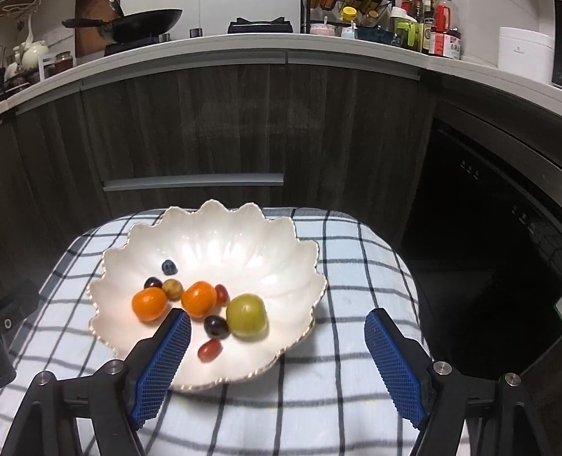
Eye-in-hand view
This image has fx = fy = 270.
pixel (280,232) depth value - 383 millimeters
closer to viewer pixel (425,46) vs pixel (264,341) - pixel (264,341)
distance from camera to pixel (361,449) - 187 millimeters
